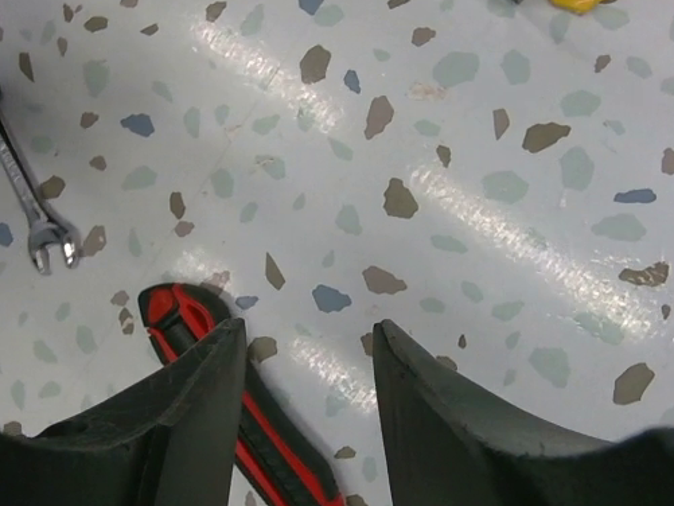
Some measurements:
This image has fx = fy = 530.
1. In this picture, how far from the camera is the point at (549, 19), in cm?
23.9
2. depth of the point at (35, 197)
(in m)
0.281
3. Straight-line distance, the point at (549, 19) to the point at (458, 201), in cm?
8.9
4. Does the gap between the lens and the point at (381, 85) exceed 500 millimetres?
no
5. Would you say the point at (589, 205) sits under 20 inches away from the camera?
yes
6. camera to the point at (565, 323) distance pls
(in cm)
23.6
